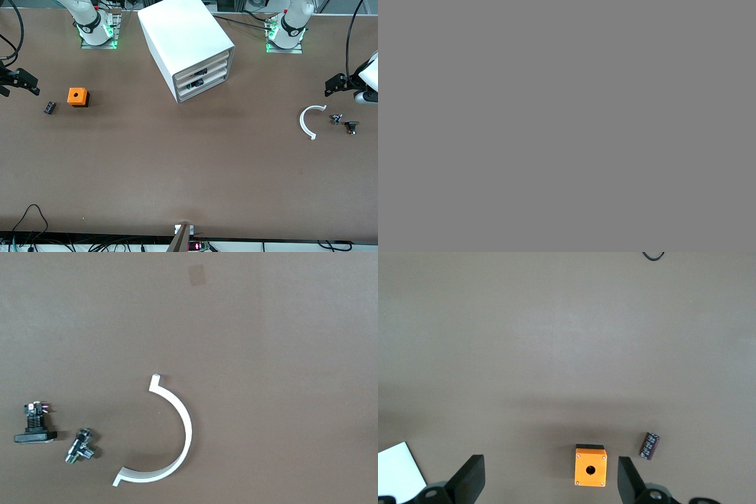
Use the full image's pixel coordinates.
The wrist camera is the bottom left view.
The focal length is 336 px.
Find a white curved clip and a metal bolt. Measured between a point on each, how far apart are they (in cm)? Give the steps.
White curved clip: pixel (186, 439), depth ≈ 54.1 cm
Metal bolt: pixel (80, 446), depth ≈ 54.3 cm
Difference in the image plane ≈ 17.5 cm
Depth difference = 54.3 - 54.1 = 0.2 cm
Total distance = √(difference in the image plane² + depth difference²) = √(17.5² + 0.2²) = 17.5 cm
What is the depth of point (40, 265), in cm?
50.7
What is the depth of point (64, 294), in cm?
51.4
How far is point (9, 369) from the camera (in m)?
0.530
